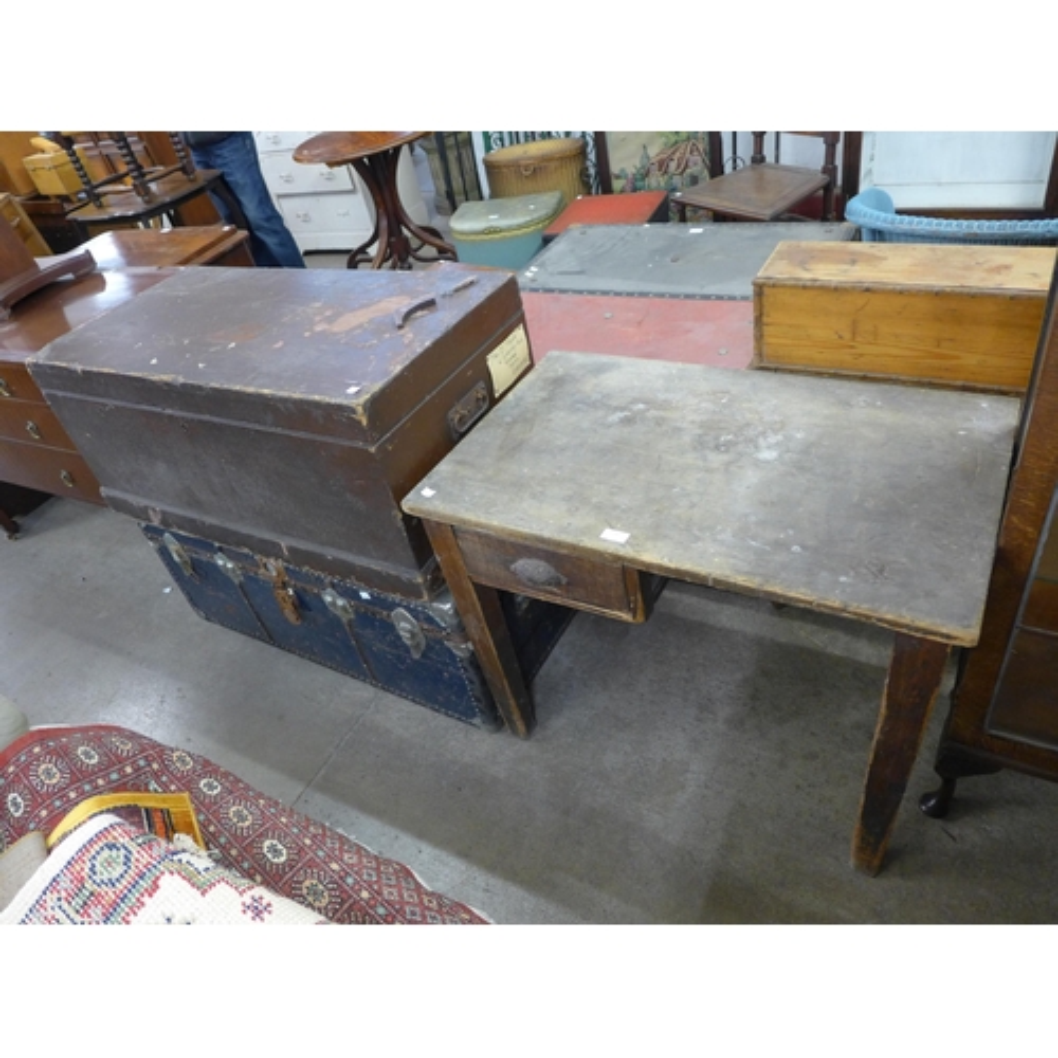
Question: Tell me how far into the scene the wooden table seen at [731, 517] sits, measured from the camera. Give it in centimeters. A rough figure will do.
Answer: Roughly 162 centimeters

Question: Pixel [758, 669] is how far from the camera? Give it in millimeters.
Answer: Roughly 2337 millimeters

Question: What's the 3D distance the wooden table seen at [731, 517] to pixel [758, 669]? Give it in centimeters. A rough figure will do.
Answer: Roughly 82 centimeters

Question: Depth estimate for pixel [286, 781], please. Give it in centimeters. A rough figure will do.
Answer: Roughly 232 centimeters

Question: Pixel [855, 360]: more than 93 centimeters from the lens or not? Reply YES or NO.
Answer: YES

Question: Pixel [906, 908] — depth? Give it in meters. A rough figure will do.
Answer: Roughly 1.86 meters

